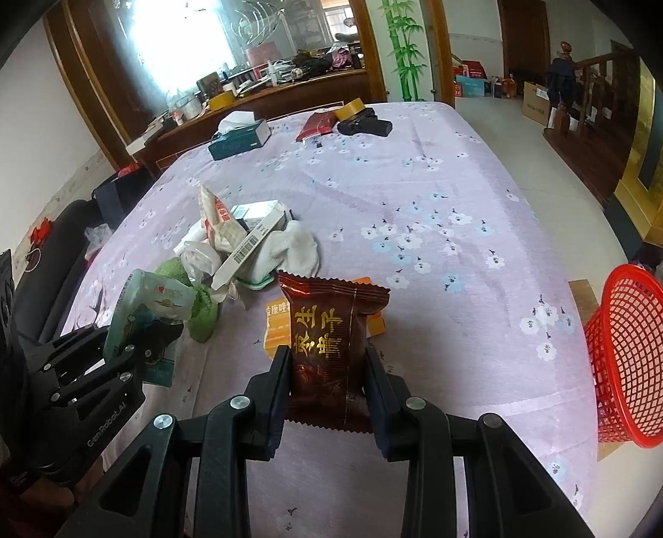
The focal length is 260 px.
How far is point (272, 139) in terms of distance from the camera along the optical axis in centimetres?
59.1

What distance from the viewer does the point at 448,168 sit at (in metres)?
0.349

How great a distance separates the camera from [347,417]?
3.69 inches

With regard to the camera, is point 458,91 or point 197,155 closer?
point 197,155

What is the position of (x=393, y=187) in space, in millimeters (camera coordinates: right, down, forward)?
(86, -114, 345)

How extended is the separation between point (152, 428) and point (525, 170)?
2.283m

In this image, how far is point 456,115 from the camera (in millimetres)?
495

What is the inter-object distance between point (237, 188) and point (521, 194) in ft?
1.562

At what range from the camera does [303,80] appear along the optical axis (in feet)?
2.371

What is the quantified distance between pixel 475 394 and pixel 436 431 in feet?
0.454

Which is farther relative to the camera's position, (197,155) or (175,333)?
(197,155)

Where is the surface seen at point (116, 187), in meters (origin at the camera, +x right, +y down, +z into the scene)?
(-1.053, -0.429, 0.917)

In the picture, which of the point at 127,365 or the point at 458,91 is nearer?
the point at 127,365

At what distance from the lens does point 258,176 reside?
466 mm

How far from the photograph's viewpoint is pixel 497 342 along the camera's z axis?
180mm

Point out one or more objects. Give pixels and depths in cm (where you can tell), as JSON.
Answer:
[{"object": "red mesh basket", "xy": [626, 357]}, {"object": "brown snack wrapper", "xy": [327, 331], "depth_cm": 10.2}]

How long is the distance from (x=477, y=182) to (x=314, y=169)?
10.44 inches

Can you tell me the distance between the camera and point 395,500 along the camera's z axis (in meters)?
0.124
